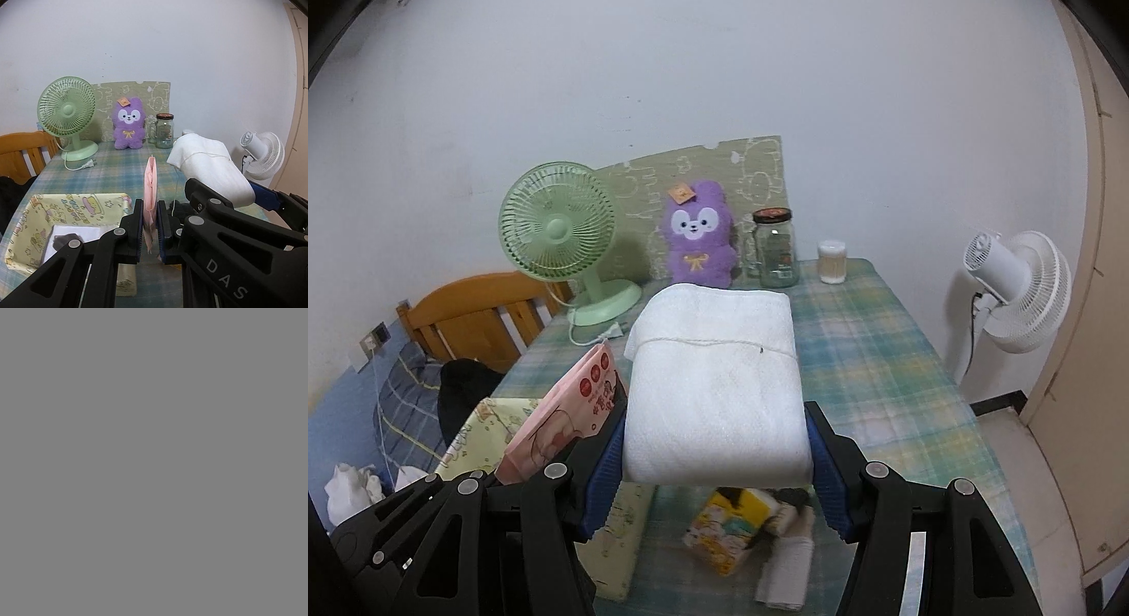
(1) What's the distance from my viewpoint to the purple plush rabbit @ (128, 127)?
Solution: about 22.5 inches
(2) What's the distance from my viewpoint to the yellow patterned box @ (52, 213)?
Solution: about 8.8 inches
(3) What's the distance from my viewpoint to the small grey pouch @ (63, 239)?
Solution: about 7.2 inches
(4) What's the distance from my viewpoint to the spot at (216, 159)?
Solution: about 5.2 inches
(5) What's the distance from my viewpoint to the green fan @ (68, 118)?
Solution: about 16.0 inches
